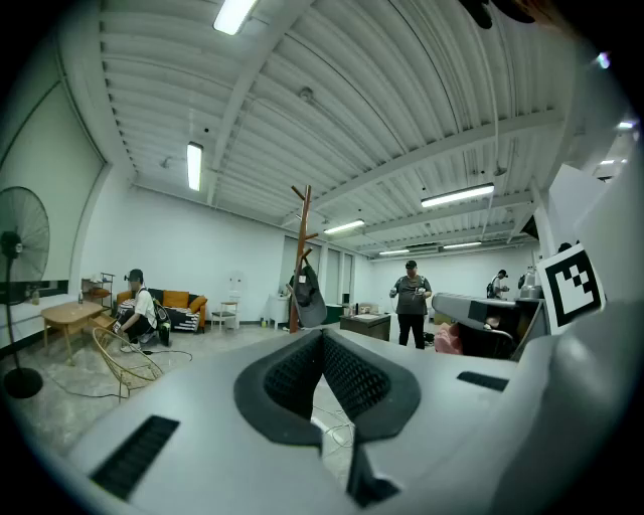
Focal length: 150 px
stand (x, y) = (x=302, y=238)
